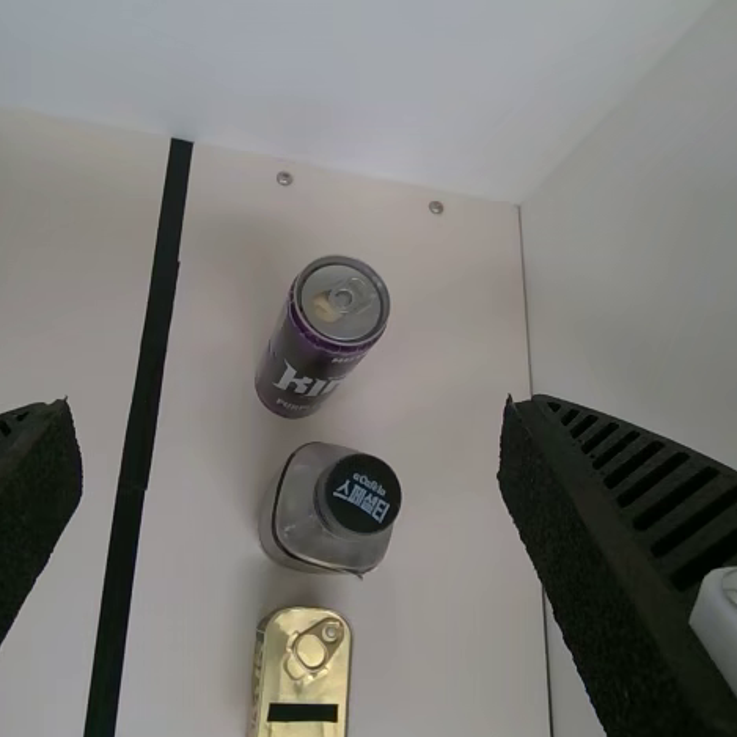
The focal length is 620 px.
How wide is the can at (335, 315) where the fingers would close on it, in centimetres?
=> Looks like 5.1cm.
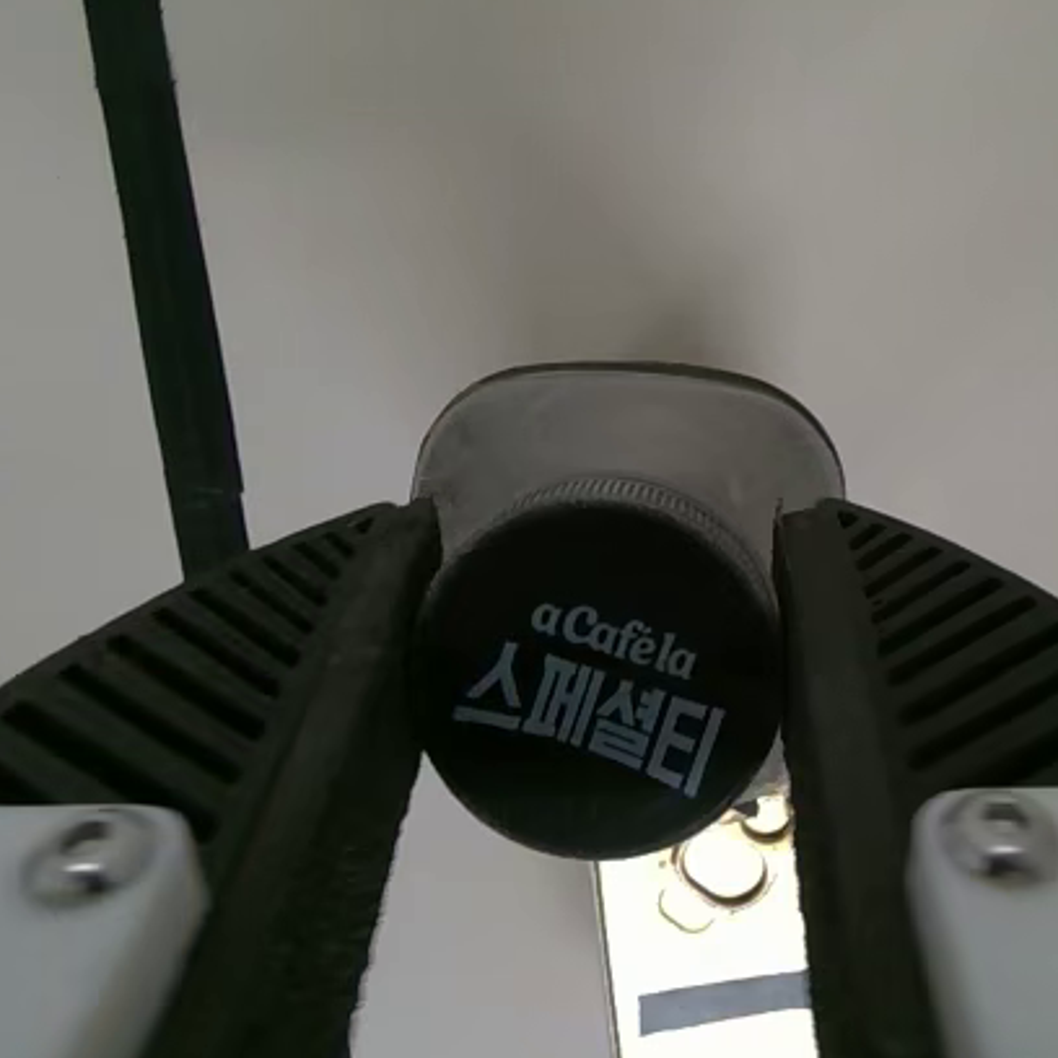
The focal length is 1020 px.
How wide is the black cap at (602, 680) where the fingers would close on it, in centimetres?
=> Looks like 3.5cm.
